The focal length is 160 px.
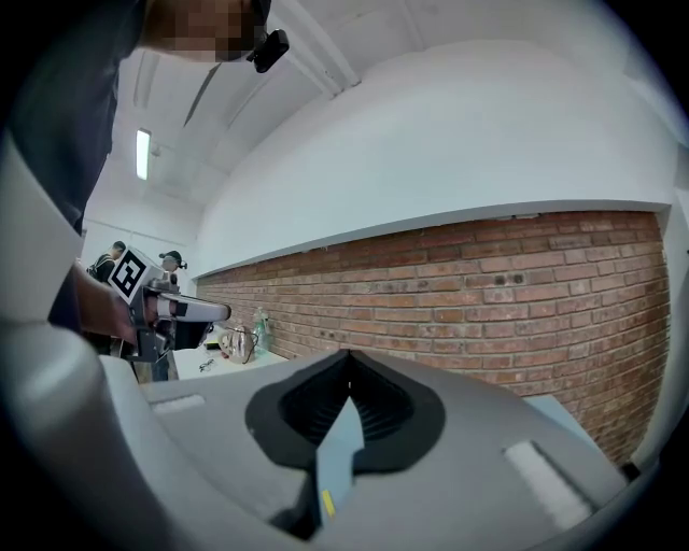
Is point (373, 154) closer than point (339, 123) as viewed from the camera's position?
Yes

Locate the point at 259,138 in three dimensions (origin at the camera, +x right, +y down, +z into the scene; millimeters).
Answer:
(-1099, -1703, 1582)

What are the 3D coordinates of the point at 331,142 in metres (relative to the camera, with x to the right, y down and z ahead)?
(-0.094, -0.775, 0.824)

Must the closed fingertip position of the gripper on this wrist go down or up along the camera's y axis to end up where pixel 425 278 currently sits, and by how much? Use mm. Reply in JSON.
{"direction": "up", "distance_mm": 31}

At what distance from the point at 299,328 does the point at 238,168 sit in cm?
248.4

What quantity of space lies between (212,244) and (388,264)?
2.305m

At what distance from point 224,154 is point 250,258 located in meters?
2.025

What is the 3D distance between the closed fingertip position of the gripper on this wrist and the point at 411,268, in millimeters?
583

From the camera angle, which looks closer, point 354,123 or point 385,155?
point 385,155

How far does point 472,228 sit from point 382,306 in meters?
0.466

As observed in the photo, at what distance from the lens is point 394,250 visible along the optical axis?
0.671m

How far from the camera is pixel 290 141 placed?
1.133 m

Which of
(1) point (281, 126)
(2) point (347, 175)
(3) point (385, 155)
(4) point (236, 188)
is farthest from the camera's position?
(4) point (236, 188)

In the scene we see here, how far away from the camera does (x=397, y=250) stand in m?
0.664

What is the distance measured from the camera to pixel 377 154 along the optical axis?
2.068 ft

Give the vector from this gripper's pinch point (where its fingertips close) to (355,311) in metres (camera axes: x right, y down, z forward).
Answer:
(0.047, 0.122, 0.615)

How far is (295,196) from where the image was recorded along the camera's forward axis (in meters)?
0.894

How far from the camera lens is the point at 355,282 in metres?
0.745

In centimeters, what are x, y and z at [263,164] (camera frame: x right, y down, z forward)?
(-82.4, -107.2, 134.0)

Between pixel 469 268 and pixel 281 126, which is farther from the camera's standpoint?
pixel 281 126

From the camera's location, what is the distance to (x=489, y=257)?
0.473 m

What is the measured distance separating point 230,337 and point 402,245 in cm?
100.9

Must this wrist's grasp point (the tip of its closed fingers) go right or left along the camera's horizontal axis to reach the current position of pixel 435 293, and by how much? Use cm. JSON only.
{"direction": "right", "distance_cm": 33.5}

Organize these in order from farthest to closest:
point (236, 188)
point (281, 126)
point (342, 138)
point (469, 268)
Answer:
point (236, 188) > point (281, 126) > point (342, 138) > point (469, 268)

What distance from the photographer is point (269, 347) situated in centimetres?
101.7

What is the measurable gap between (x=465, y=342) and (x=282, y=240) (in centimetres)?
97.7

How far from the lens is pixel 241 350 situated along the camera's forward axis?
77.6 cm
